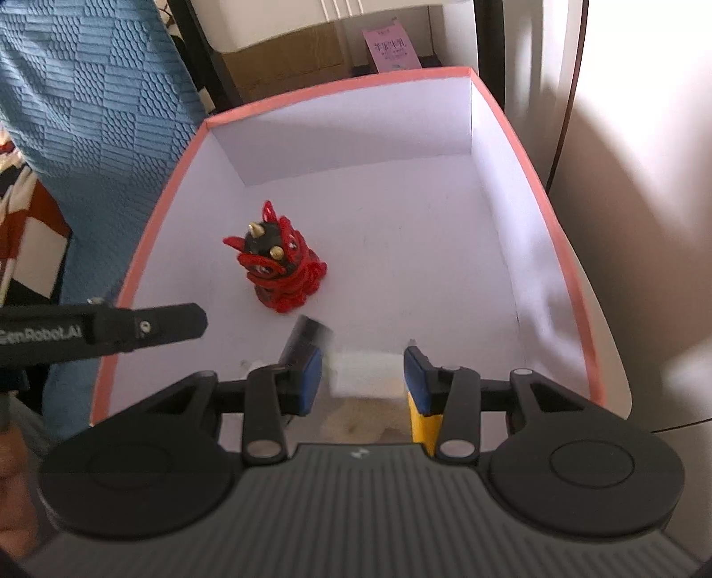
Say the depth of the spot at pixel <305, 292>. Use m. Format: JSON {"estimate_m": 0.278}
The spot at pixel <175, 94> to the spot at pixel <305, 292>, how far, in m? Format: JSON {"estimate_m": 0.273}
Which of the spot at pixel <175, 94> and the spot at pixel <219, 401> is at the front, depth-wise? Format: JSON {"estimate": "spot at pixel <219, 401>"}
